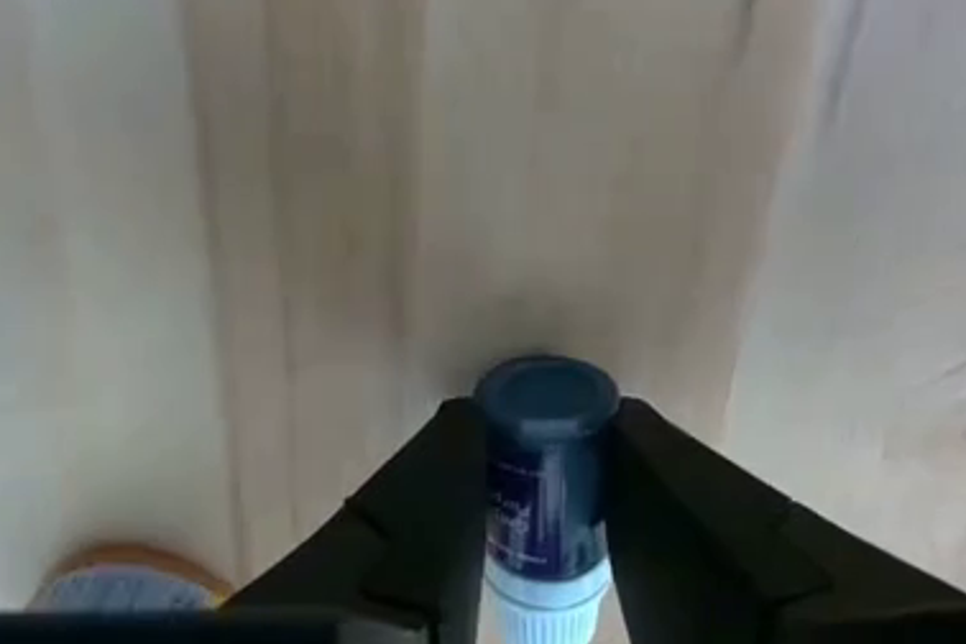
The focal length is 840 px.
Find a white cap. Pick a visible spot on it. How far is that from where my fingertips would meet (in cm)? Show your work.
Where the fingertips would meet: at (563, 443), depth: about 10.9 cm
White cap: at (545, 609), depth: about 10.6 cm
Ahead = object depth - fingertip depth = 10.6 - 10.9 = -0.3 cm
Right of the fingertips: about -0.2 cm
Down from the fingertips: about 2.1 cm
Straight-line distance = sqrt(ahead^2 + right^2 + down^2) = sqrt((-0.3)^2 + (-0.2)^2 + 2.1^2) = 2.1 cm
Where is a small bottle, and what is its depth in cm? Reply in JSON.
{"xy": [545, 394], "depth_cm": 9.9}
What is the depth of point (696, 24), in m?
0.092
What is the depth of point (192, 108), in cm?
9.5
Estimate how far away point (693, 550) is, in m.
0.073
